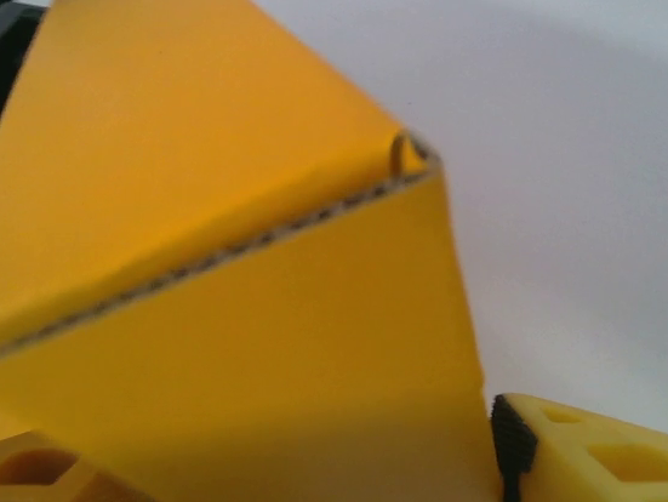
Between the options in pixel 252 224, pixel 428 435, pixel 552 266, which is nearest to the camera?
pixel 252 224

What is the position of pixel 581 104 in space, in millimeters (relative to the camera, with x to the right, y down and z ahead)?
(139, -82, 263)

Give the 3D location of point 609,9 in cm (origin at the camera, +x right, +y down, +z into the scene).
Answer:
(16.3, -14.3, 27.6)

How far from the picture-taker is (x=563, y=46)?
0.909ft

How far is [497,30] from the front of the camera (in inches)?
11.58

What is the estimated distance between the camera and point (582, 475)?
0.208ft

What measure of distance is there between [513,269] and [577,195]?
0.05m

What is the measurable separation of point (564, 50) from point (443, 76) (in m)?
0.07

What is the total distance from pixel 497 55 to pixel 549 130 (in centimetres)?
6.2

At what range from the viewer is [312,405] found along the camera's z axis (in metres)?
0.06

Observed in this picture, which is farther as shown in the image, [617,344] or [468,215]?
[468,215]

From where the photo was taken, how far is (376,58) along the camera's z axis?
31.5 cm

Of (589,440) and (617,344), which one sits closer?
(589,440)

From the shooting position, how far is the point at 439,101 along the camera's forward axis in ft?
0.95

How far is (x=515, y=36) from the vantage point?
0.947ft

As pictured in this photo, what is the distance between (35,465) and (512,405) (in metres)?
0.08

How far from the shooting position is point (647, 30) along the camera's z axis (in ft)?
0.87
